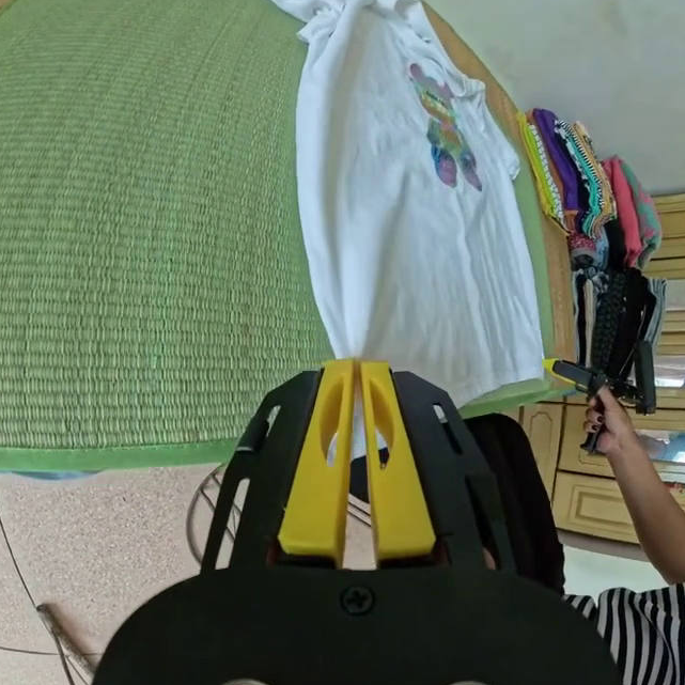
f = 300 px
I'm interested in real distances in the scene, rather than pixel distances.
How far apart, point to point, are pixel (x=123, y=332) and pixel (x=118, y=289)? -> approx. 1.0 inches
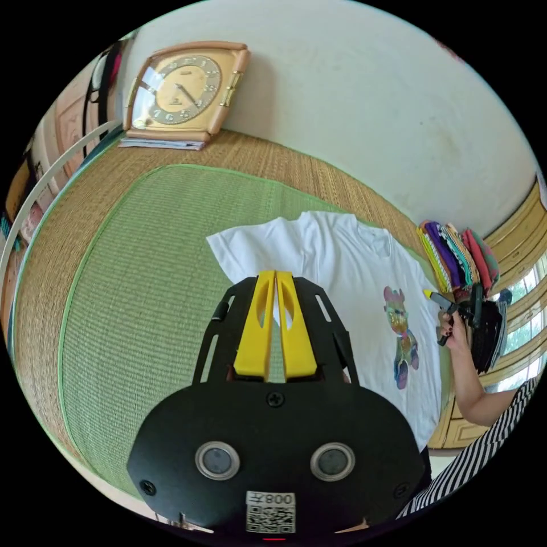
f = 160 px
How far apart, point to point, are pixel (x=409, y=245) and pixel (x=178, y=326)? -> approx. 29.7 inches
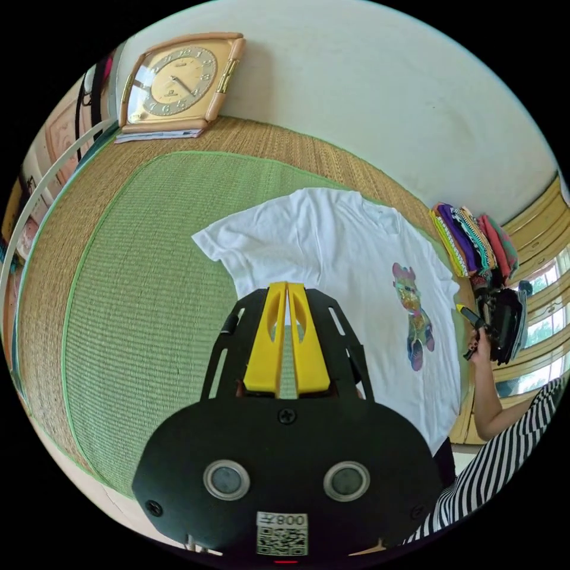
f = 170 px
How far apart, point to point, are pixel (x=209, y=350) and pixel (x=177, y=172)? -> approx. 12.7 inches
